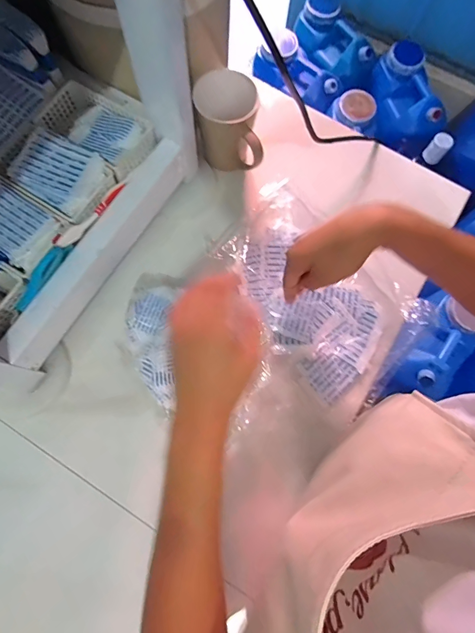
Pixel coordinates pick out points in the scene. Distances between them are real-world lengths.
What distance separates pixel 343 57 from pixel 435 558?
4.831ft

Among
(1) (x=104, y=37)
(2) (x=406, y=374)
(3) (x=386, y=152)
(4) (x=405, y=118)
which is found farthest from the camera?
(4) (x=405, y=118)

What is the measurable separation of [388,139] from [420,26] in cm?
50.2

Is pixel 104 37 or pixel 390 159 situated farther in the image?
pixel 390 159

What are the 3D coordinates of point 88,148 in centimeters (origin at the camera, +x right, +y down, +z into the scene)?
(-17.0, -19.1, 40.9)

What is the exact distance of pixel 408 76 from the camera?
3.901ft

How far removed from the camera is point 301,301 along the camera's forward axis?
18.06 inches

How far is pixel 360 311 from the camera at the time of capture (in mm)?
466

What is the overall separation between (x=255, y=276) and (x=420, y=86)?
115.0 cm

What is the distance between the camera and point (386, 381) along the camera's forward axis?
437 millimetres

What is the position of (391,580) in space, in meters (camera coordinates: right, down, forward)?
(0.087, 0.148, 0.202)

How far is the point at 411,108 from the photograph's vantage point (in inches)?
46.71

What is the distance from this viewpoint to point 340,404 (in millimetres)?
436

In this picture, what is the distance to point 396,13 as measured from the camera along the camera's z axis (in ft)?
4.163

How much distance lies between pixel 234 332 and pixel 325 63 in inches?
52.99

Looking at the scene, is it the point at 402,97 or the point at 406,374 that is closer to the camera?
the point at 406,374

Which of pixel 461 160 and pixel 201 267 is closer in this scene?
pixel 201 267

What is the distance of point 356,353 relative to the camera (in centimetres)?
45.6

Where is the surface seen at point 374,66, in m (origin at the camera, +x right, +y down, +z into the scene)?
(0.457, -0.833, 1.199)

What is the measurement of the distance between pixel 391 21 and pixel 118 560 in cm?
176.4

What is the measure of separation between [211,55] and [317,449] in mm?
514

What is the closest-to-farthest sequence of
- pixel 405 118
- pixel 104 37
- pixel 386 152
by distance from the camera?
pixel 104 37
pixel 386 152
pixel 405 118

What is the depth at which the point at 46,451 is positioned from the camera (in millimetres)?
414
